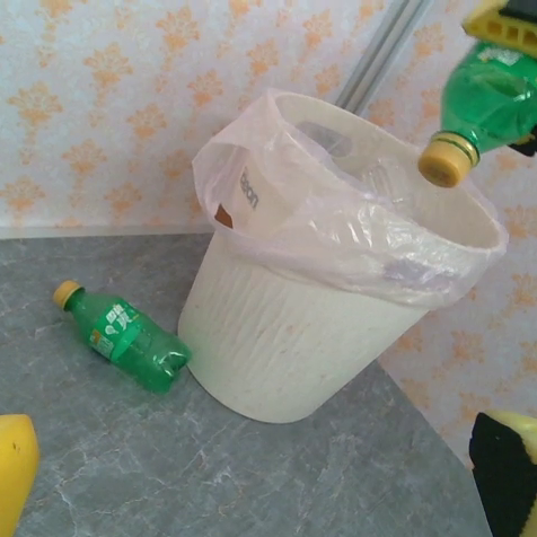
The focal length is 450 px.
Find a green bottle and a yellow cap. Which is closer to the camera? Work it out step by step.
Green bottle: at (116, 329), depth ≈ 45.4 cm
Yellow cap: at (449, 157), depth ≈ 26.0 cm
Compare the depths: 26.0 < 45.4
Closer to the camera: yellow cap
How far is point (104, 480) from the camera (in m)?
0.392
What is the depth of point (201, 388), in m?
0.513
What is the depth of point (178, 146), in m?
0.656
